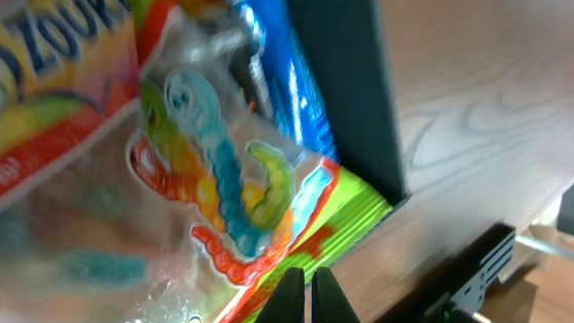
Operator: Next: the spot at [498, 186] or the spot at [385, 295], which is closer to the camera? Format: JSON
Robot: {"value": "spot at [385, 295]"}
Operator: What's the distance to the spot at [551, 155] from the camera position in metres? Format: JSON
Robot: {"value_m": 0.529}
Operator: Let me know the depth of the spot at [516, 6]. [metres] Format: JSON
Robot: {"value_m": 0.351}
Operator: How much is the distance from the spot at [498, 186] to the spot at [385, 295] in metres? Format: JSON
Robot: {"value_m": 0.233}
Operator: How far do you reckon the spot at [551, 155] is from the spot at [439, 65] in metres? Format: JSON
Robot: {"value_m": 0.387}
